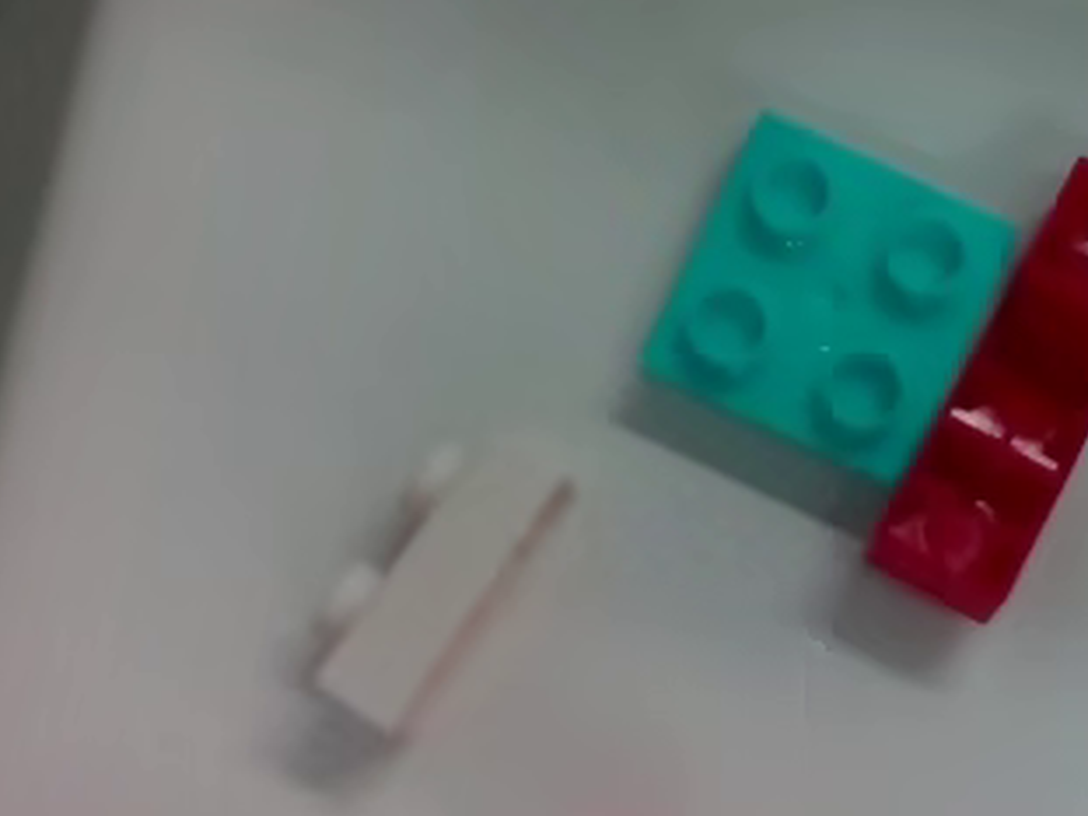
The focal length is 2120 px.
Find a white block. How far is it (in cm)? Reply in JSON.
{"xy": [509, 492], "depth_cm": 22.1}
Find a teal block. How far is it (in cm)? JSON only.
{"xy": [837, 288], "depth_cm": 22.8}
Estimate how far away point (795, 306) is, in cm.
22.7
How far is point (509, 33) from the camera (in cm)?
24.2
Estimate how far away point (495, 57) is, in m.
0.242
